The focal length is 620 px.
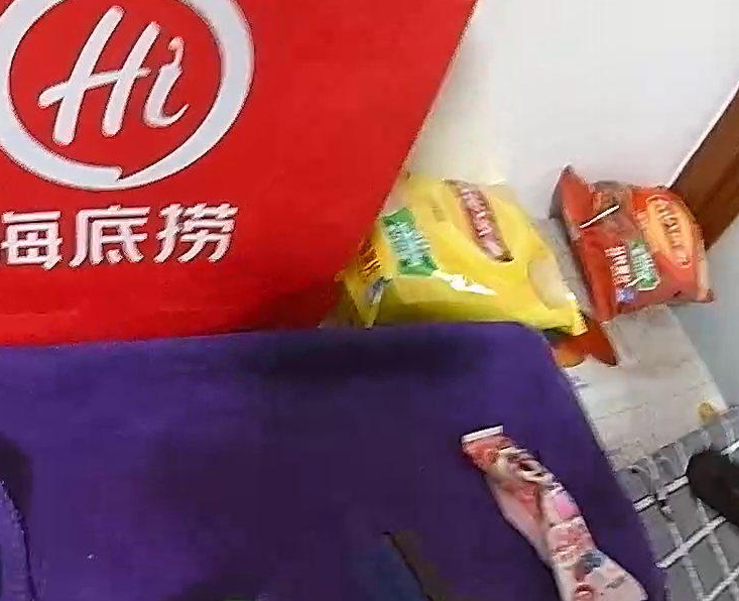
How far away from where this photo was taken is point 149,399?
0.253m

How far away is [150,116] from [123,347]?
10.4 centimetres

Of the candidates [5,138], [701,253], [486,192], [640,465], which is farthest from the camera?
[701,253]

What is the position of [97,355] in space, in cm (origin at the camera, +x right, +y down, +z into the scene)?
(-11.0, 2.2, 23.5)

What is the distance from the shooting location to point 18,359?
21.7 cm

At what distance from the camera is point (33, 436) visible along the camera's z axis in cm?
22.4

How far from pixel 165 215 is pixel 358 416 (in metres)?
0.141

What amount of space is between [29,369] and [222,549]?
4.27 inches

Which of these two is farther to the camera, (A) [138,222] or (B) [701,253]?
(B) [701,253]

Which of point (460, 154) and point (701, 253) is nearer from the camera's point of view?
point (460, 154)

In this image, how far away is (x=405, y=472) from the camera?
0.957 feet

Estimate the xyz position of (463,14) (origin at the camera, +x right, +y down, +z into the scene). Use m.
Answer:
(0.037, -0.096, 0.194)

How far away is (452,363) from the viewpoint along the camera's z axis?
13.00 inches

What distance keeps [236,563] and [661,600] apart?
0.696 feet

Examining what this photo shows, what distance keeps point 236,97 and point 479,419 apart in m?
0.216

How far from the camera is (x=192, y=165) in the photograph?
20.2 centimetres

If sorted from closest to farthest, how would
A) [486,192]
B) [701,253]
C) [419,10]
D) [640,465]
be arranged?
1. [419,10]
2. [640,465]
3. [486,192]
4. [701,253]

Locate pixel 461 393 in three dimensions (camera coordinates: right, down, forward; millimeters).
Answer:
(51, 49, 333)

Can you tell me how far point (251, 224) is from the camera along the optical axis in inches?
9.16

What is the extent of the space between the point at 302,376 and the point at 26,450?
0.131m

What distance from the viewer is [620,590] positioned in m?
0.258

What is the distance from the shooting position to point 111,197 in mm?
197
